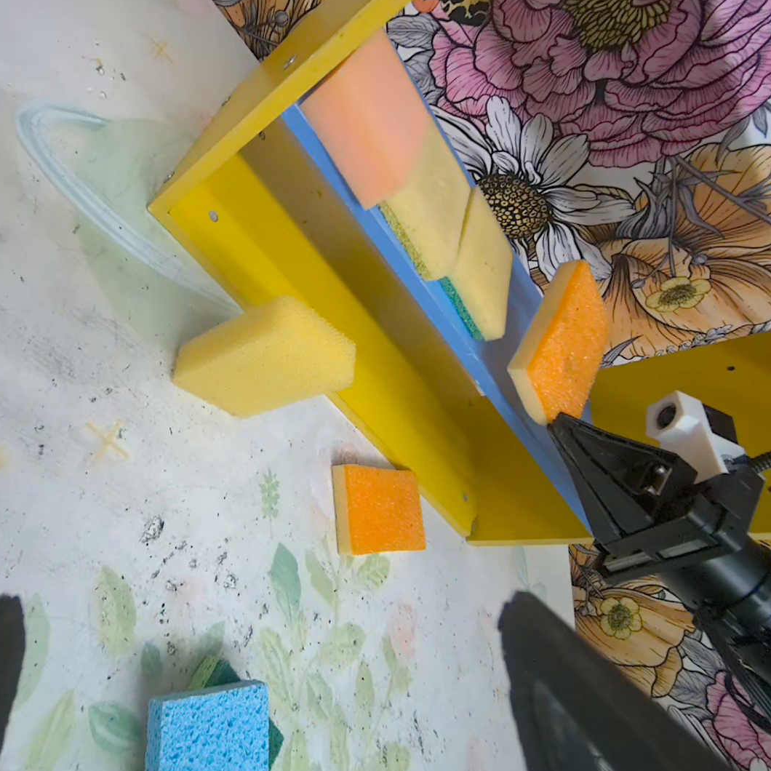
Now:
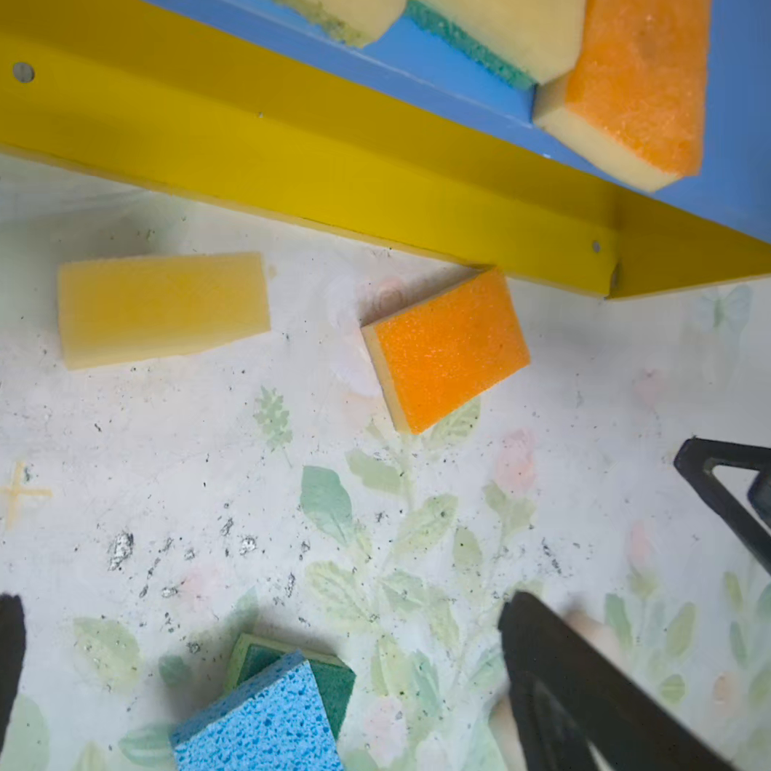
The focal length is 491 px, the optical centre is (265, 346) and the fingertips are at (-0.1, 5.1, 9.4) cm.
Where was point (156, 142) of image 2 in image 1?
[256, 289]
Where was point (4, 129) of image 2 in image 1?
[192, 235]
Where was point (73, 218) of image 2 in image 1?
[203, 300]
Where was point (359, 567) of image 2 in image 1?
[295, 652]
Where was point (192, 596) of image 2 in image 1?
[184, 600]
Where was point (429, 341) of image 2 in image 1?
[373, 493]
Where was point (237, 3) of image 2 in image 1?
[390, 237]
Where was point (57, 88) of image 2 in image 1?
[224, 234]
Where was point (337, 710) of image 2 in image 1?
[270, 756]
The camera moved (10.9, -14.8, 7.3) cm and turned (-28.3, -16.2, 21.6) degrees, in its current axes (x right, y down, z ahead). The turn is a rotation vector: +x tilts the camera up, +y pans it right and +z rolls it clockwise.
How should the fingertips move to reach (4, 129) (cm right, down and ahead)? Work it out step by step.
Match in image 1: (192, 235)
Lens distortion: small
Corrected for the turn = (192, 235) rotated by (28.3, 16.2, -21.6) degrees = (231, -51)
Shift in x = 231 - 4 = 227 px
Pixels from centre = 231 - 265 = -34 px
Depth = (focal length * move right - pixels from centre * move ahead) / shift = (491 * 10.9 - (-34) * 7.3) / 227 = (5351.9 - (-248.2)) / 227 = 5600.1 / 227 = 24.7 cm
Right of the camera: about -13.1 cm
Down from the camera: about -10.2 cm
From the fingertips = (right, down, depth) - fingertips = (-13.1, -10.2, 24.7) - (-0.1, 5.1, 9.4) = (-13.0, -15.3, 15.3) cm
Is that point where the fingertips would close? no
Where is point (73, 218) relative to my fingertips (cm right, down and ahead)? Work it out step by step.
Match in image 1: (203, 300)
Lens distortion: small
Corrected for the turn = (203, 300) rotated by (28.3, 16.2, -21.6) degrees = (277, 29)
Shift in x = 277 - 73 = 204 px
Pixels from centre = 277 - 265 = 12 px
Depth = (focal length * move right - pixels from centre * move ahead) / shift = (491 * 10.9 - 12 * 7.3) / 204 = (5351.9 - 87.6) / 204 = 5264.3 / 204 = 25.8 cm
Right of the camera: about -10.1 cm
Down from the camera: about -6.3 cm
From the fingertips = (right, down, depth) - fingertips = (-10.1, -6.3, 25.8) - (-0.1, 5.1, 9.4) = (-10.0, -11.4, 16.4) cm
Is that point where the fingertips would close? no
